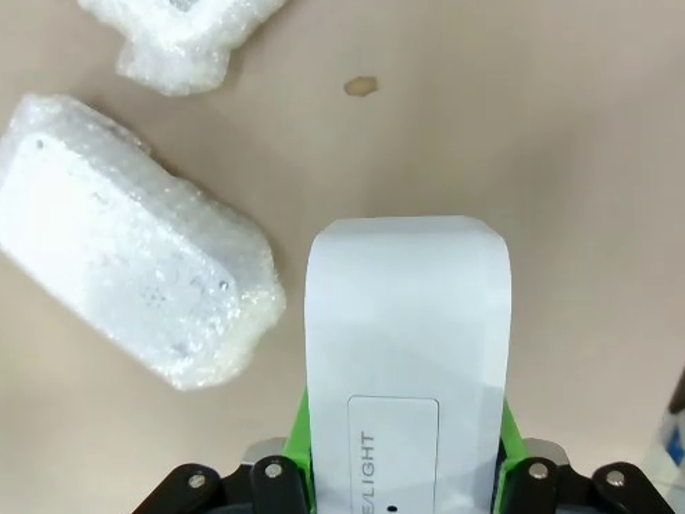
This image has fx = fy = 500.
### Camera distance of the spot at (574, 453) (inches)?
Approximately 12.4 inches

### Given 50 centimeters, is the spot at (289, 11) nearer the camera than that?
Yep

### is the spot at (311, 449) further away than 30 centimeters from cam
Nope

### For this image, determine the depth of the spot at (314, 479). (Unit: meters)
Approximately 0.111 meters

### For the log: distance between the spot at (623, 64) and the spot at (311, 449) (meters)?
Approximately 0.241 meters

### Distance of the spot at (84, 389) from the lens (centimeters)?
Approximately 31.2 centimeters

